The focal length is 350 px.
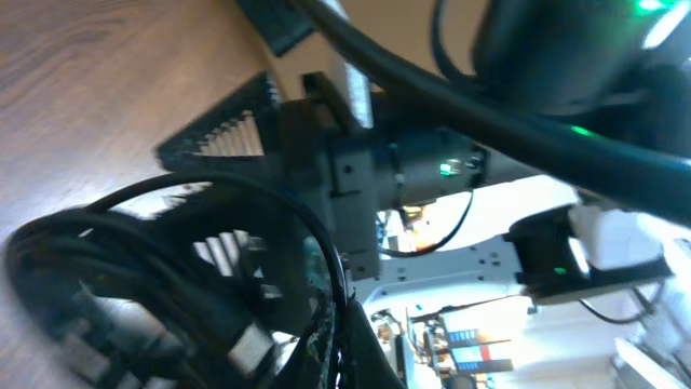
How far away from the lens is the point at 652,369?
2825 mm

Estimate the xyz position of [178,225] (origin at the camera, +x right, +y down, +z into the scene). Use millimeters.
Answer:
(-56, 10, 116)

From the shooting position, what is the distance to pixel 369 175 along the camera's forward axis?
4.80 inches

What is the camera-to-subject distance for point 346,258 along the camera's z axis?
5.35 inches

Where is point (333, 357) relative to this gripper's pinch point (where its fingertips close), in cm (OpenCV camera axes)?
(-0.2, -0.3, -3.0)

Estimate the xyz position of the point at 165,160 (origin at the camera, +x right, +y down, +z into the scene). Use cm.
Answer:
(-10.3, -2.0, 19.8)

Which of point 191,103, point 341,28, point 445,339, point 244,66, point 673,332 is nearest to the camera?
point 341,28

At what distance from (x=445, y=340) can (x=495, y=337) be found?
0.928 feet

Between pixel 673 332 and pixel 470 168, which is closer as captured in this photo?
pixel 470 168

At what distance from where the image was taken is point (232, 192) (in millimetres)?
108

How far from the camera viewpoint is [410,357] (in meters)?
1.351

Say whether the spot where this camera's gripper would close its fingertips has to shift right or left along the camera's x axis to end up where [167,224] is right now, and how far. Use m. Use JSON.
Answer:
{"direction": "left", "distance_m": 0.059}

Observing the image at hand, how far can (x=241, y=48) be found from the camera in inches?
26.43

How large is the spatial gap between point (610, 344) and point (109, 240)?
13.627 ft

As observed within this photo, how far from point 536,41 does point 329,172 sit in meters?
0.078

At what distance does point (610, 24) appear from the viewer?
0.328 feet

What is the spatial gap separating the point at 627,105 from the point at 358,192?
0.378ft

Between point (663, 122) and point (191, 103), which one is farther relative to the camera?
point (191, 103)

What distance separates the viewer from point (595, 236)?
307 mm

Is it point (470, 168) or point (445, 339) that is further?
point (445, 339)

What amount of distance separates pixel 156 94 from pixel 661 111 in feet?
1.515

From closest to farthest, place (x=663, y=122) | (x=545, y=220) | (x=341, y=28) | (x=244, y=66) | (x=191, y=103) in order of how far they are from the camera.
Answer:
(x=341, y=28) → (x=663, y=122) → (x=545, y=220) → (x=191, y=103) → (x=244, y=66)

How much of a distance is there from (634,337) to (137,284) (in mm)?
4160

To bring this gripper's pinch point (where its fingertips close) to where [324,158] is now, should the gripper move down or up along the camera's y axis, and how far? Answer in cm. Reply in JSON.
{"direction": "up", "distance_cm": 4.6}

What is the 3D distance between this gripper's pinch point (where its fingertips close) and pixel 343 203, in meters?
0.042

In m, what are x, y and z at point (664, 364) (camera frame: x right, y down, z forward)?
(2.537, 1.352, 2.773)

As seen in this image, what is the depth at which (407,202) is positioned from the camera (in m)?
0.159
